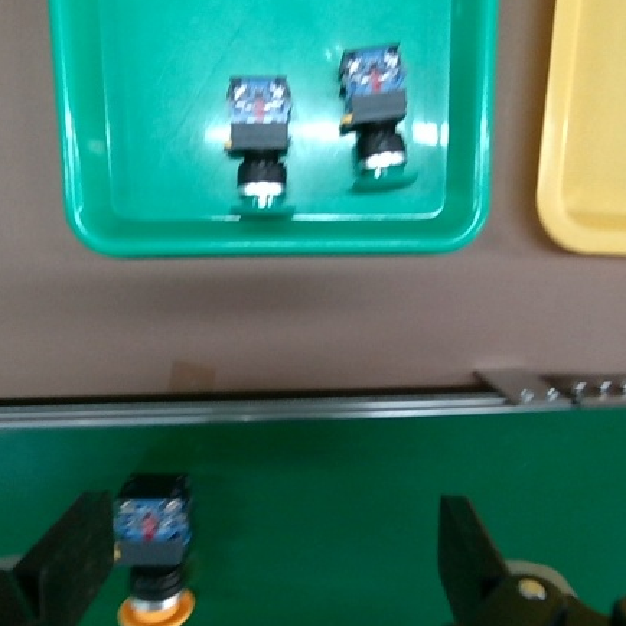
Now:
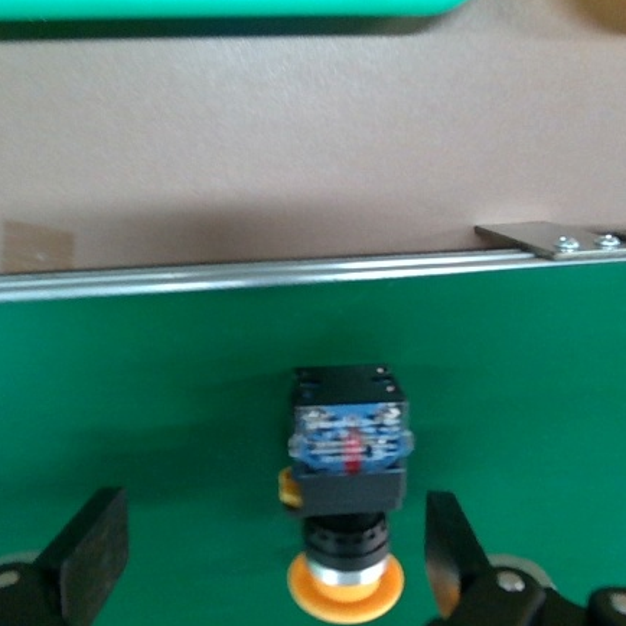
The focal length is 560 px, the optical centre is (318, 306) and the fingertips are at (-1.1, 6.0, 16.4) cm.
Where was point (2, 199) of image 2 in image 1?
[173, 348]
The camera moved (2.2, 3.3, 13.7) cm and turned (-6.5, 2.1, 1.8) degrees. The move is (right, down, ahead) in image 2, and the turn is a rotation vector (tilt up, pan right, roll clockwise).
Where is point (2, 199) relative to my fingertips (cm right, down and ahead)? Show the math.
Match in image 1: (173, 348)
Lens distortion: small
With the camera's turn undone = (173, 348) rotated by (6.5, -2.1, -1.8) degrees = (152, 289)
Disparity in x = 152 - 2 = 150 px
Pixels from centre = 152 - 318 = -166 px
Depth = (focal length * move right - pixels from centre * move ahead) / disparity = (560 * 2.2 - (-166) * 13.7) / 150 = (1232 - (-2274.2)) / 150 = 3506.2 / 150 = 23.4 cm
Right of the camera ~ -13.4 cm
Down from the camera ~ -4.5 cm
From the fingertips = (right, down, depth) - fingertips = (-13.4, -4.5, 23.4) - (-1.1, 6.0, 16.4) = (-12.3, -10.5, 7.0) cm
Between the fingers? no
